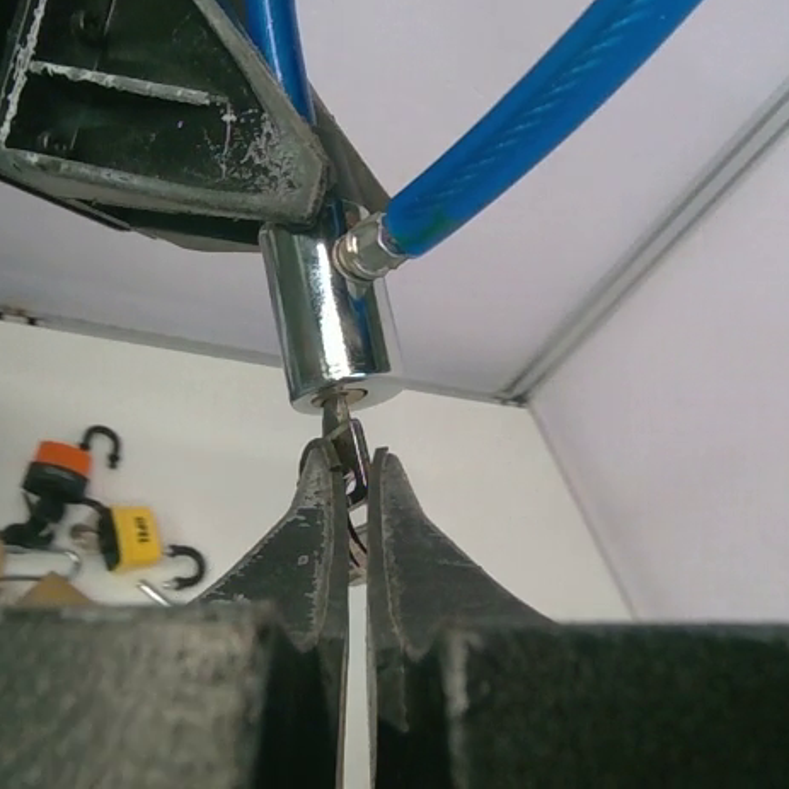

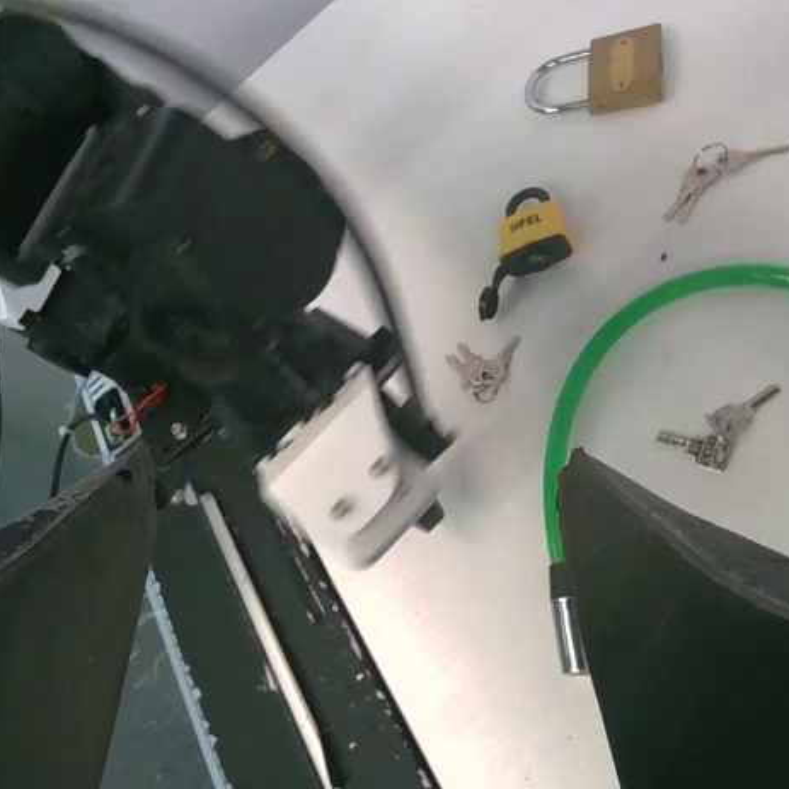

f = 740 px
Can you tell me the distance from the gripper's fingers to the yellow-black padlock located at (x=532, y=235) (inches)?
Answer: 14.7 inches.
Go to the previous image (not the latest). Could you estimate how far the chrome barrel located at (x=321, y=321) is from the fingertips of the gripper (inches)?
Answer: 1.2 inches.
